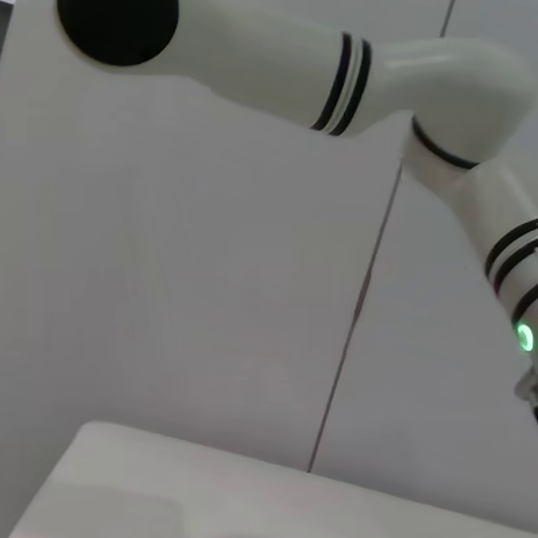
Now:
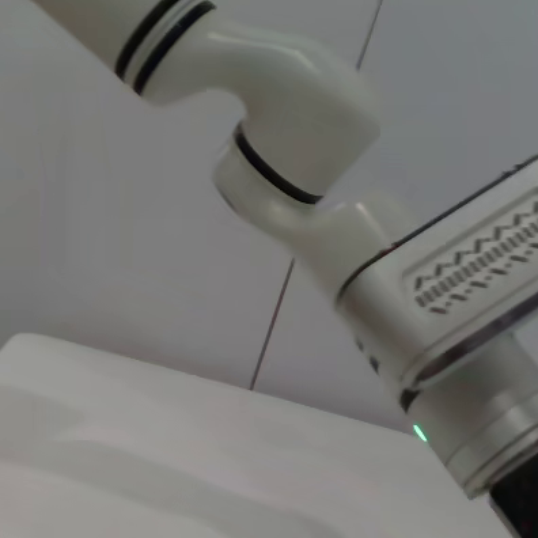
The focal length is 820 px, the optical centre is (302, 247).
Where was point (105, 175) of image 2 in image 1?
[167, 270]
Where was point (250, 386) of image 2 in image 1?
[308, 468]
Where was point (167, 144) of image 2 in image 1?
[224, 238]
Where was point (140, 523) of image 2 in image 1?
out of view
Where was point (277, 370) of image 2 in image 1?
[335, 450]
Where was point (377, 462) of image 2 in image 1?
out of view
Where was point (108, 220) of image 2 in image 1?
[170, 312]
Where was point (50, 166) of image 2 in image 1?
[117, 263]
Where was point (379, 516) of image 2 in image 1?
out of view
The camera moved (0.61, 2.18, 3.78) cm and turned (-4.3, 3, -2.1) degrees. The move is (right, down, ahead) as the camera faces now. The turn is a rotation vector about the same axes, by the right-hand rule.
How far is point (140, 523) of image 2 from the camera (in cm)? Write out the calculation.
In image 1: out of view, so can't triangulate
Depth by eye: about 46.2 cm
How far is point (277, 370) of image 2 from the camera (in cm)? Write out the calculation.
In image 1: (335, 450)
Lens distortion: small
With the camera's turn undone = (335, 450) rotated by (4.3, -3, 2.1) degrees = (286, 386)
Shift in y = 386 - 370 = 16 px
Pixels from centre = 386 - 247 = 139 px
Depth = (focal length * move down - pixels from centre * move ahead) / shift = (820 * 2.18 - 139 * 3.78) / 16 = (1787.6 - 525.42) / 16 = 1262.18 / 16 = 78.9 cm
